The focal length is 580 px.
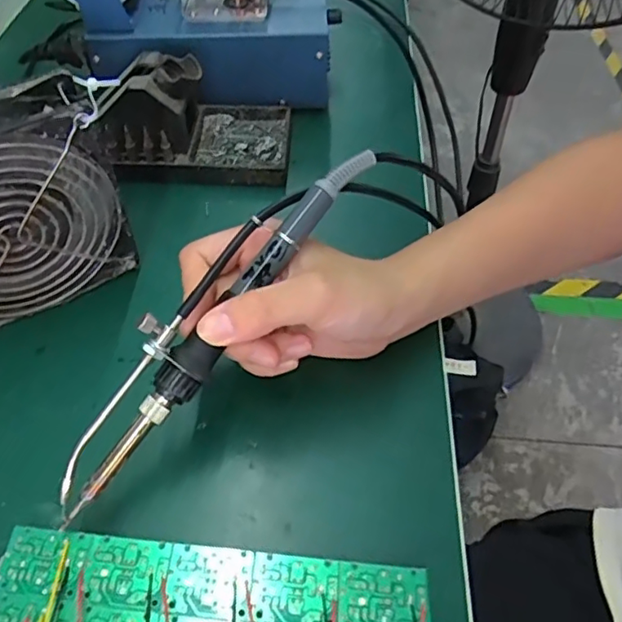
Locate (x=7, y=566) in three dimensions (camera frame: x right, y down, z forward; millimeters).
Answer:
(-126, 105, 245)

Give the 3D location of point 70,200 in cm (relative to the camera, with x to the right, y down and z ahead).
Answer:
(-12.6, -5.8, 29.2)

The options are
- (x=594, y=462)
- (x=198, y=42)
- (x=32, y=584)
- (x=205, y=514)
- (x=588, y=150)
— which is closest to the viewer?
(x=32, y=584)

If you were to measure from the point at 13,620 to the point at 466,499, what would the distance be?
3.054 ft

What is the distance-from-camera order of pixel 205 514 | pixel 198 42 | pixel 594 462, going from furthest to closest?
pixel 594 462
pixel 198 42
pixel 205 514

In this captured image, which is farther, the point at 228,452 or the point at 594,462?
the point at 594,462

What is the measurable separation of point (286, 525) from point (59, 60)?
1.222 feet

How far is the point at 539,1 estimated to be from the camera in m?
0.628

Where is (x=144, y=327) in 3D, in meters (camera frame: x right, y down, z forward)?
(-0.071, 0.007, 0.244)

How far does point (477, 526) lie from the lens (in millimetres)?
1022

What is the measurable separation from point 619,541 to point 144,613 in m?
0.313

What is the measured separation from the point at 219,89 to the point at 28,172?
203 millimetres

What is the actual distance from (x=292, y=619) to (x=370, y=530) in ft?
0.183

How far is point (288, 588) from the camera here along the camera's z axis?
247mm

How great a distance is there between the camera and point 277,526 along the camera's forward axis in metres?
0.274

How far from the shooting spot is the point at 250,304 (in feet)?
0.797

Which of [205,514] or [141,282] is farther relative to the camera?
[141,282]

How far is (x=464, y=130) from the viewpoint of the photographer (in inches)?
69.24

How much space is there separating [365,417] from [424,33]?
2147 mm

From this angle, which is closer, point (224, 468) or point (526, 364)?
point (224, 468)

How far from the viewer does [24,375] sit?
312 mm

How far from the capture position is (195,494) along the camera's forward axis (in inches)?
11.25

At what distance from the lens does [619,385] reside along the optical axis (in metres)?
1.194
